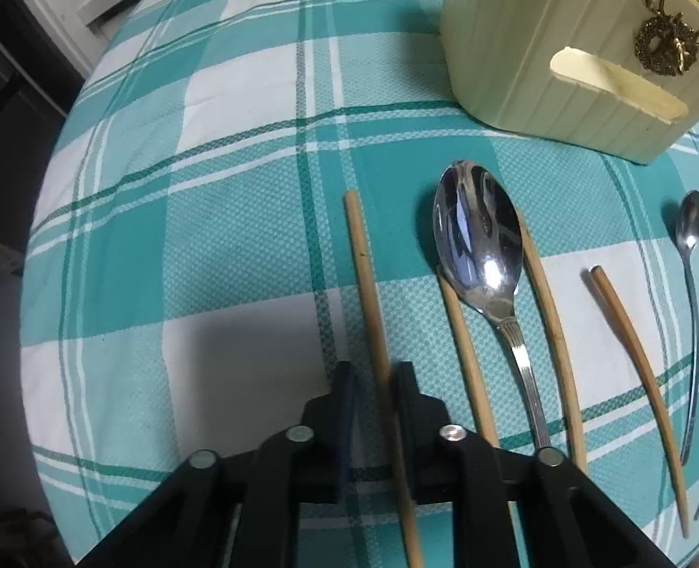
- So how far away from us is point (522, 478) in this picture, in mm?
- 61 millimeters
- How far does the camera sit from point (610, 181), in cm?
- 13.3 centimeters
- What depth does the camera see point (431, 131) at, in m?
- 0.147 meters
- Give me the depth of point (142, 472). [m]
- 0.119 meters
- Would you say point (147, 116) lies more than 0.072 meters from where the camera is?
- yes
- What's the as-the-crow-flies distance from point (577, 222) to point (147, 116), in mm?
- 278 millimeters
